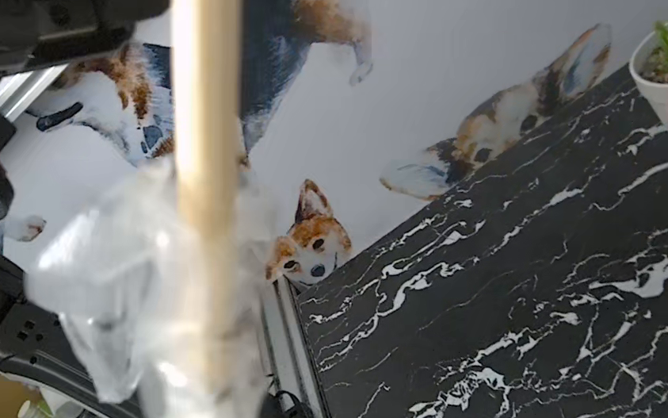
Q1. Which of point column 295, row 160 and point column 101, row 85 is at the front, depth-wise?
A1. point column 101, row 85

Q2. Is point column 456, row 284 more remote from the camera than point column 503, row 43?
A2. no

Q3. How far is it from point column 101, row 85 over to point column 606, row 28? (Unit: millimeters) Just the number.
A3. 578

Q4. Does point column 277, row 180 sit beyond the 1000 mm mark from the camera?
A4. no

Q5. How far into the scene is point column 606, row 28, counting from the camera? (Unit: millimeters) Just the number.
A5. 699

